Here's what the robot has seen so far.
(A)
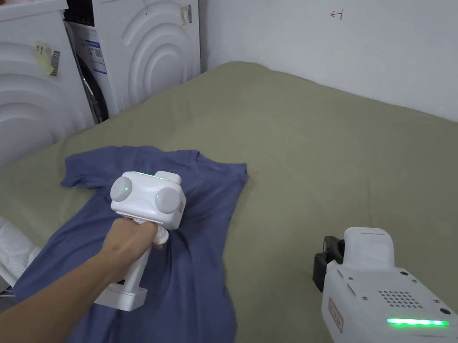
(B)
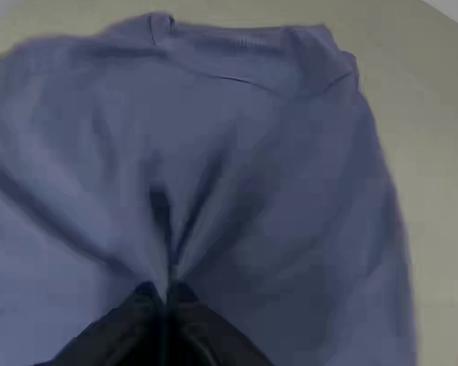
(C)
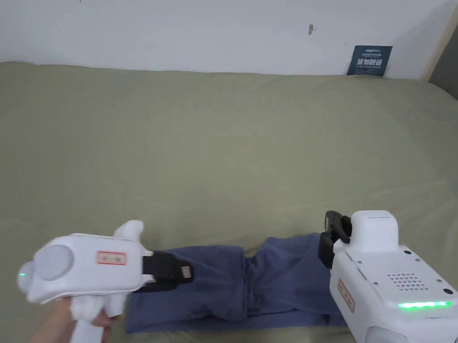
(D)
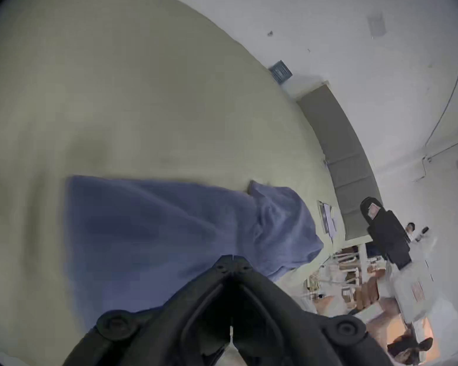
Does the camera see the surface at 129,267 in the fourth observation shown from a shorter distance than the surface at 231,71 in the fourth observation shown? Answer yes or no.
yes

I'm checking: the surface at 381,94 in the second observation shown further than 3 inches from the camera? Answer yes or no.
yes

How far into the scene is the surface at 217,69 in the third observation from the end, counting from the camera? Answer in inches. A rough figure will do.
roughly 7 inches

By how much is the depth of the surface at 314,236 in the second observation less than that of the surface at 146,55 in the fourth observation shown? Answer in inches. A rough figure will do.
2 inches

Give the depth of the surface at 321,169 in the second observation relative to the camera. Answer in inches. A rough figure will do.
roughly 6 inches

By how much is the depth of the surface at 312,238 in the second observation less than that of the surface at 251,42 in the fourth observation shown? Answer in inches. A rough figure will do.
25 inches

